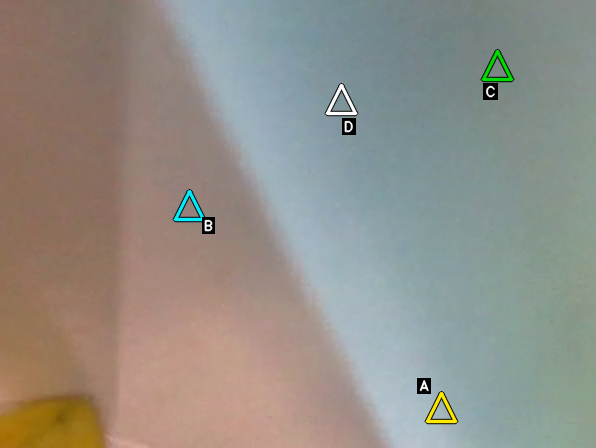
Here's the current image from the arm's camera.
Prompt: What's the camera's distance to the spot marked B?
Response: 9.1 cm or so.

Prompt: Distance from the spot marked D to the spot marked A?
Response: Just about 5.0 cm.

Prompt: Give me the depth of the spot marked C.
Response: 9.2 cm or so.

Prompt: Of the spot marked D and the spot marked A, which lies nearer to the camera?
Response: The spot marked D.

